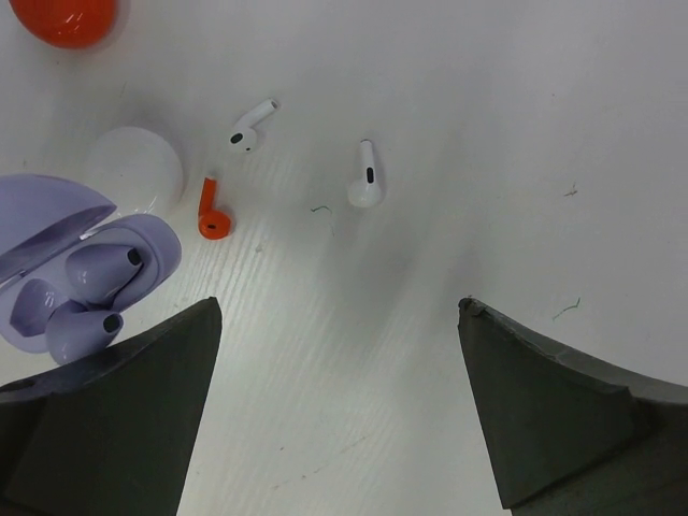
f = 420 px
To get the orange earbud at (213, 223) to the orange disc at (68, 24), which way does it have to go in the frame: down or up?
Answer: Up
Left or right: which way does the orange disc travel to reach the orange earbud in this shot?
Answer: Right
